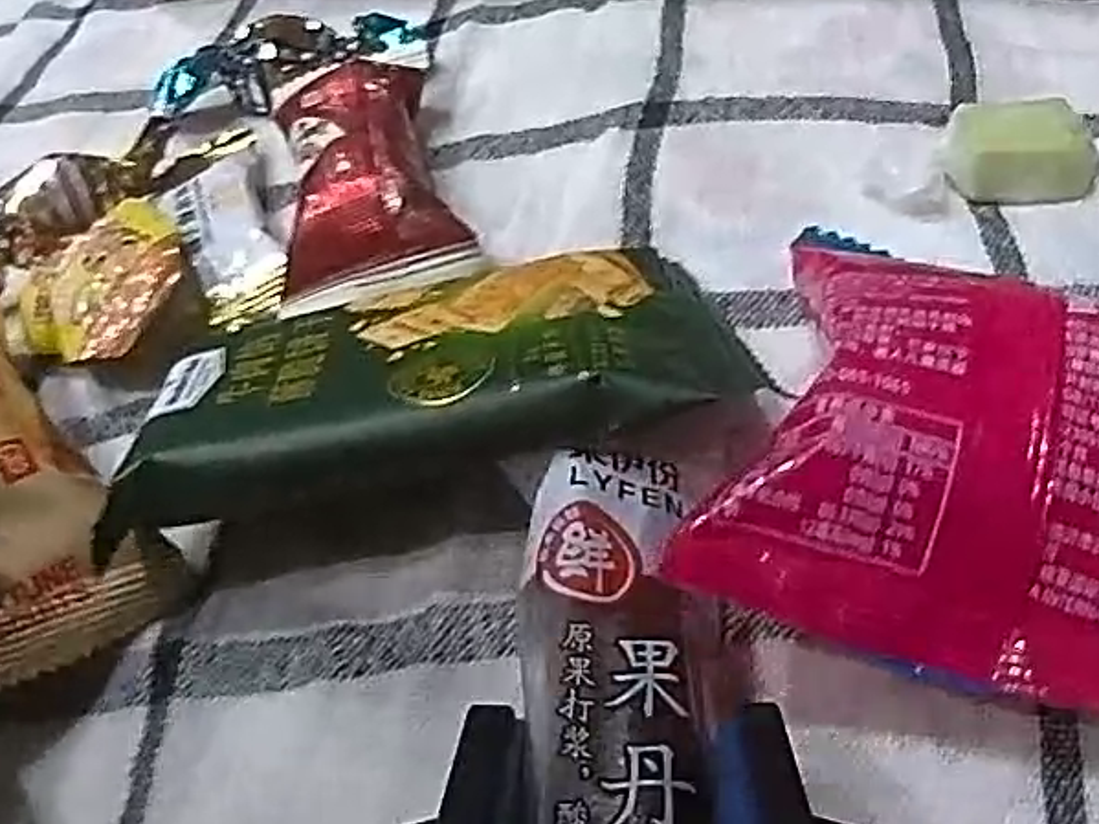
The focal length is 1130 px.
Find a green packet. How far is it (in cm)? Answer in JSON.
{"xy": [567, 349], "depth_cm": 14.5}
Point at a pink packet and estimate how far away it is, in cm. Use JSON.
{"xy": [934, 514], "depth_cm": 11.9}
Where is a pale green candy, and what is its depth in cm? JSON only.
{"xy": [1026, 149], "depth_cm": 17.9}
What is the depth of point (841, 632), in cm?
11.9
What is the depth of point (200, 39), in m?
0.259
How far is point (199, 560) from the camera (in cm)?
15.7
